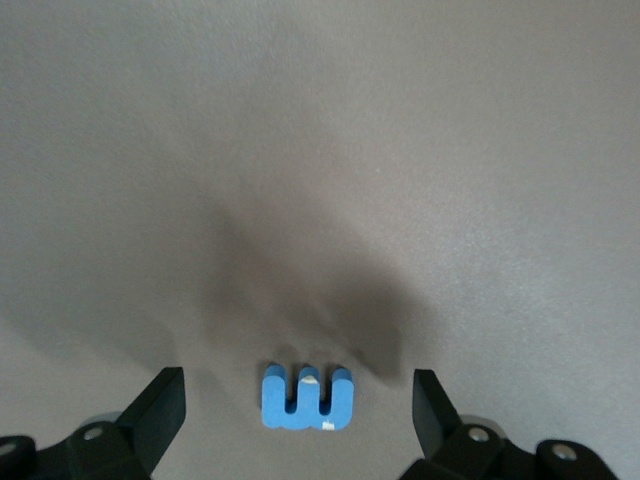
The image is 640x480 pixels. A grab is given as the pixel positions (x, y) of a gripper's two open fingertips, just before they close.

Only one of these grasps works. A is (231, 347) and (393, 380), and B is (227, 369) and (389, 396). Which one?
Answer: B

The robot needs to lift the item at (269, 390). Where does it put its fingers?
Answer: [[213, 380], [398, 411]]

